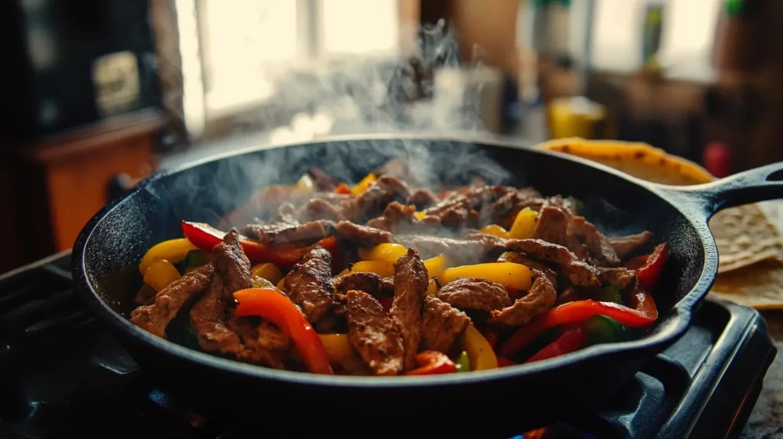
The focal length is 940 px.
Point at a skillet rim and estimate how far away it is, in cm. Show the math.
Pixel: (414, 382)
Edge pixels: (80, 288), (715, 274)
Size in the image = sqrt((715 - 80)^2 + (288 - 274)^2) = 635 px
Physical size ≈ 26.2 cm
Depth = focal length * physical size / size in the image = 940 * 26.2 / 635 = 38.8 cm
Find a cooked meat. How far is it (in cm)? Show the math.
Pixel: (410, 302)
Edge pixels: (410, 248), (410, 368)
Size in the image = 368 - 248 = 120 px
Physical size ≈ 5.9 cm
Depth = focal length * physical size / size in the image = 940 * 5.9 / 120 = 46.2 cm
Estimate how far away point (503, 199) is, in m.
0.597
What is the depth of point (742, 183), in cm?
51.4
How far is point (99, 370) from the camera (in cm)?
49.1
